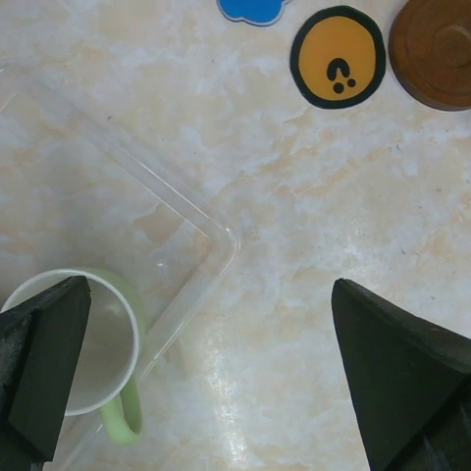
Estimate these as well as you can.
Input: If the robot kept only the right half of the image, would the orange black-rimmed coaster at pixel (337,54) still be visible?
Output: Yes.
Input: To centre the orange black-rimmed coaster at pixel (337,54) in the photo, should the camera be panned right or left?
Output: Right.
